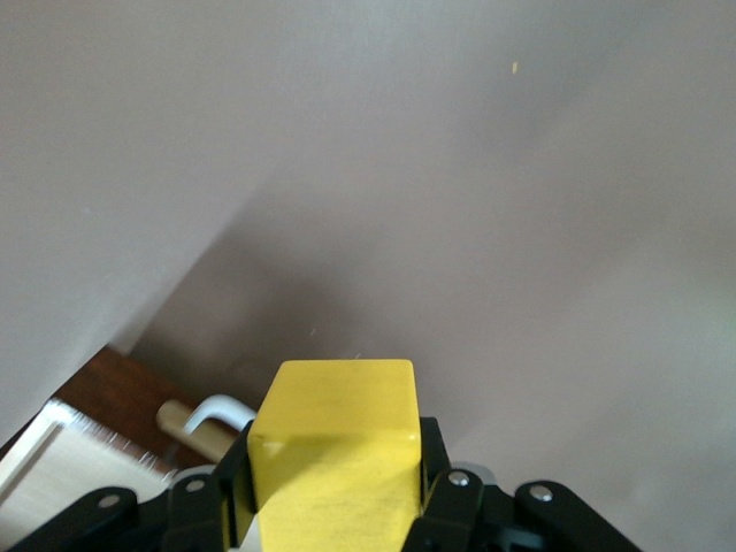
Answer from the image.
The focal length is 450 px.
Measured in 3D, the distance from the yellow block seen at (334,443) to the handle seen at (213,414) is 21.8 cm.
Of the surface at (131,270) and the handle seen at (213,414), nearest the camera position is the handle seen at (213,414).
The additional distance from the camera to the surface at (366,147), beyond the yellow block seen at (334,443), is 27.8 cm.
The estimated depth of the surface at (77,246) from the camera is 41.2 cm.
